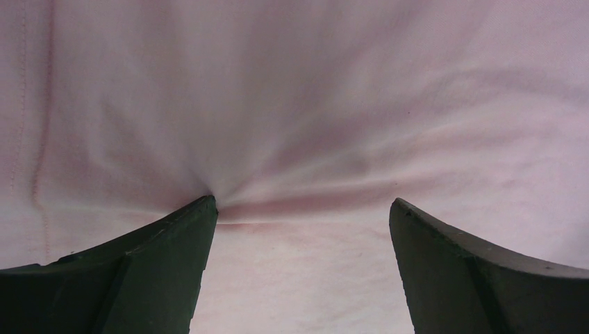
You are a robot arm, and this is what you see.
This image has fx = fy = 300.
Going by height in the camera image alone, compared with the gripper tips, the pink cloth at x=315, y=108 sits higher.
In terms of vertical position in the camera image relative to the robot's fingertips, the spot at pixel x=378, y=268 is further down.
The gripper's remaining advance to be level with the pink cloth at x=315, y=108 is 1 inch.
